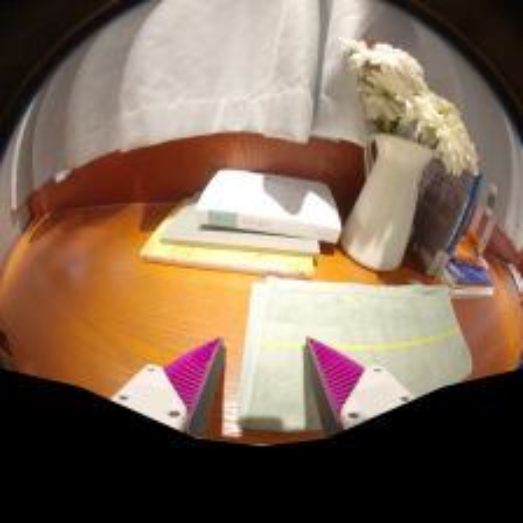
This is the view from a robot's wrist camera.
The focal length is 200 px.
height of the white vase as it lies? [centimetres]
20.7 cm.
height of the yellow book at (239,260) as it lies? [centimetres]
1.9 cm.
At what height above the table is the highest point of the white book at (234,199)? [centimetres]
8.3 cm.
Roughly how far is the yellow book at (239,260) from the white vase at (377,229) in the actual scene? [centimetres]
21.3 cm.
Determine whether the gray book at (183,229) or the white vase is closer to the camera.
The white vase.
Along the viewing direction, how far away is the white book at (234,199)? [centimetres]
31.0 cm.
